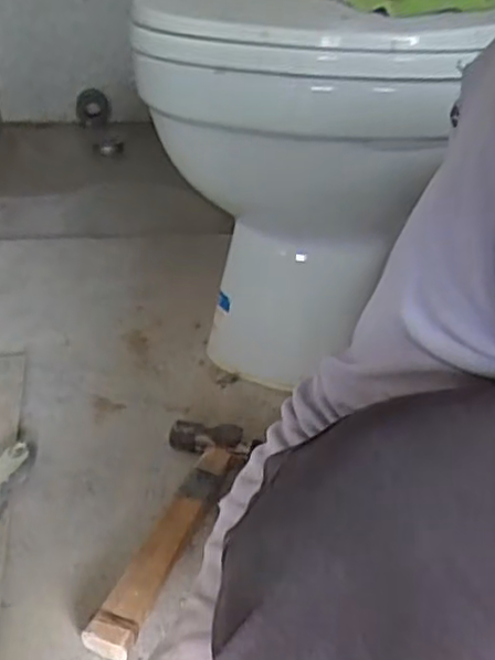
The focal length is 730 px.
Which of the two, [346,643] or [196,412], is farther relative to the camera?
[196,412]

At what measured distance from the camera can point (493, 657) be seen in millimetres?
153

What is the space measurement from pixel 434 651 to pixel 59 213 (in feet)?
4.109

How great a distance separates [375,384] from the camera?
0.323 metres

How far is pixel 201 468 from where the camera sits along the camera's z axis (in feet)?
2.426

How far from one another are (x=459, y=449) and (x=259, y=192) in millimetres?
622

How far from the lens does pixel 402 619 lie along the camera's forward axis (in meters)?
0.162

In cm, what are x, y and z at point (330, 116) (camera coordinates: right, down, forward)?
(7.3, -18.7, 67.5)

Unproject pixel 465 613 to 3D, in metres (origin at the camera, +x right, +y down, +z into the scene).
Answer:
(0.047, 0.062, 0.157)

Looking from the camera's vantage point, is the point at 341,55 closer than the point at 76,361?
Yes

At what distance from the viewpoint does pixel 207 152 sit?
749mm

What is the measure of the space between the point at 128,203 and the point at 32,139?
1.202 feet

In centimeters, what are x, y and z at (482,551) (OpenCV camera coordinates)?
(5.3, 5.0, 16.4)

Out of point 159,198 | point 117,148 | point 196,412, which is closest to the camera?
point 196,412

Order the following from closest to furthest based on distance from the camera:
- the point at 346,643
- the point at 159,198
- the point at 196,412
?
the point at 346,643, the point at 196,412, the point at 159,198

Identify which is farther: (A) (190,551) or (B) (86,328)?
(B) (86,328)

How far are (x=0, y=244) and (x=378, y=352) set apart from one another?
99.1 centimetres

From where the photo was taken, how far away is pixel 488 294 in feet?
0.817

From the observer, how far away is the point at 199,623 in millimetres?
339

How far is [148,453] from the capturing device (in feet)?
2.574

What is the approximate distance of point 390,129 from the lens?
691 millimetres

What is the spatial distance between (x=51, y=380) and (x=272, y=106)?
423mm

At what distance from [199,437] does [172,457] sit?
3.6cm
